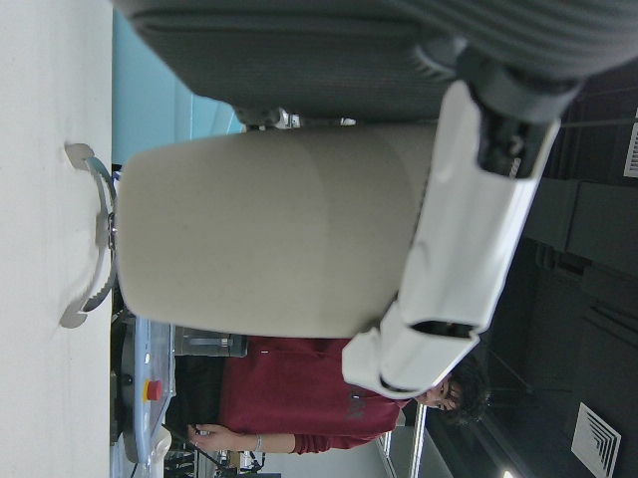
Q1. I need to know: is pixel (326, 35) nearer the camera than pixel (30, 398) is?
A1. yes

Q2. Camera distance of pixel (218, 237) (millimeters)? Leave out the unit.
A2. 110

Q3. Depth estimate for pixel (146, 306), please. I need it in millimeters. Leave out the unit.
A3. 120

Q4. how much further is pixel (48, 278) than pixel (453, 98) from the cam
I need it in millimeters. Leave out the unit.
A4. 313

Q5. What's the 3D distance pixel (48, 278) to pixel (326, 35) (millimeters)? Leave out the unit.
A5. 393

